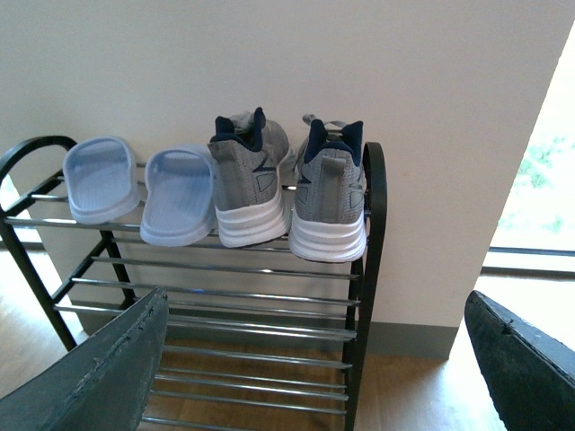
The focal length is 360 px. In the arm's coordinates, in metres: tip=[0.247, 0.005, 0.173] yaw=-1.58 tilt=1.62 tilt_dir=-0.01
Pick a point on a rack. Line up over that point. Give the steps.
Rack: pixel (373, 233)
Where the gripper would land: below the image
Error right in the image ≈ 0.077 m
Error up in the image ≈ 0.251 m
Image right, in the arm's axes = (cos(yaw), sin(yaw)) = (cos(-1.58), sin(-1.58)) = (-0.009, -1.000)
Image up, in the arm's axes = (-sin(yaw), cos(yaw)) = (1.000, -0.009)
Move = error right · image right + error up · image up = 0.077 · (-0.009, -1.000) + 0.251 · (1.000, -0.009) = (0.250, -0.079) m
Goal = tip + move = (0.247, 0.005) + (0.250, -0.079) = (0.497, -0.074) m
Length of the move = √(0.250² + (-0.079)²) = 0.262 m
Lined up already (within 0.02 m)? 0.262 ≥ 0.02, so no
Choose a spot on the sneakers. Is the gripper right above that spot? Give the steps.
Sneakers: pixel (252, 184)
Where the gripper would land: below the image
Error right in the image ≈ -0.050 m
Error up in the image ≈ 0.282 m
Image right, in the arm's axes = (cos(yaw), sin(yaw)) = (cos(-1.58), sin(-1.58)) = (-0.009, -1.000)
Image up, in the arm's axes = (-sin(yaw), cos(yaw)) = (1.000, -0.009)
Move = error right · image right + error up · image up = -0.050 · (-0.009, -1.000) + 0.282 · (1.000, -0.009) = (0.282, 0.047) m
Goal = tip + move = (0.247, 0.005) + (0.282, 0.047) = (0.529, 0.052) m
Length of the move = √(0.282² + 0.047²) = 0.286 m
Lined up (within 0.02 m)? 0.286 ≥ 0.02, so no
